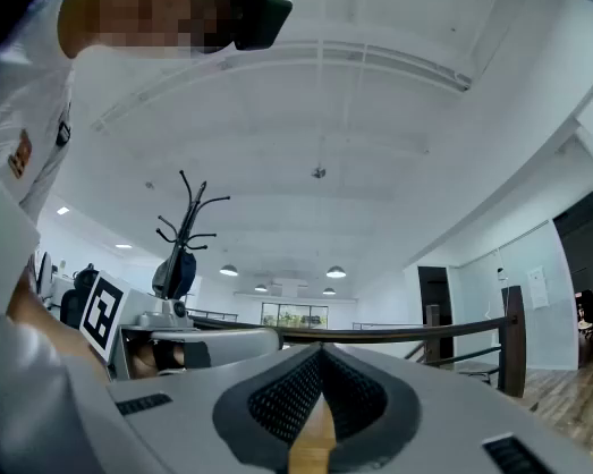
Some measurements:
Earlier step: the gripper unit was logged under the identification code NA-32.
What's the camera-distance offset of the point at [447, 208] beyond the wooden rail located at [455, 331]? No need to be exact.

The gap is 1.2 meters.

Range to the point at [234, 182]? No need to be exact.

It's 4.1 meters away.

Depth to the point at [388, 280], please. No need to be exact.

Somewhere near 4.7 meters.

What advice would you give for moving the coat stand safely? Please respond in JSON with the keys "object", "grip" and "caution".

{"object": "coat stand", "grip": "hold the central pole firmly and keep it upright", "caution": "remove the hanging item first and keep the protruding hooks clear of people"}

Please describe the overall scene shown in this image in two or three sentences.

The image shows a wide-angle view of a bright indoor space with a high white ceiling, hanging lamps and a railing with dark posts. A coat stand holds a dark item on the left, near a panel bearing a black-and-white square marker. A person in a white top is partly visible at the left edge, and a grey surface with a dark-lined opening fills the foreground.

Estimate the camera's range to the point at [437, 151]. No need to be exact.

Approximately 2.2 meters.

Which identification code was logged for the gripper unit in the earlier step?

The gripper unit was logged under the identification code NA-32.

